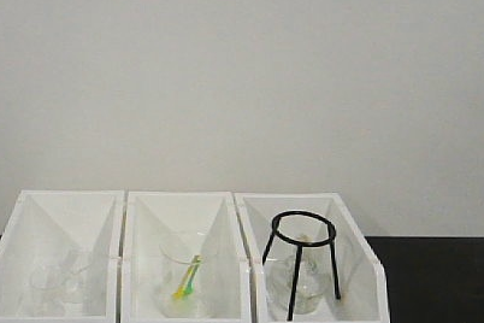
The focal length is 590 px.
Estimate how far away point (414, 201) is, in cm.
95.8
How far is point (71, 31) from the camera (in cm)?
83.9
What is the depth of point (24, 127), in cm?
89.6
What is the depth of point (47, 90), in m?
0.874
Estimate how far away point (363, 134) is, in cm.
90.6
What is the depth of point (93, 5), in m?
0.826
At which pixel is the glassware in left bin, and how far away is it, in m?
(49, 291), 0.824 m
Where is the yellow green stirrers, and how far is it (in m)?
(186, 288), 0.807 m
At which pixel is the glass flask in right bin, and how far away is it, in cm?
(310, 295), 81.3 cm
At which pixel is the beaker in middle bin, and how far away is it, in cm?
(182, 257), 89.4 cm
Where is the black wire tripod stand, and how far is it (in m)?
(332, 225), 0.841 m
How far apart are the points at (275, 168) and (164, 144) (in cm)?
17.7
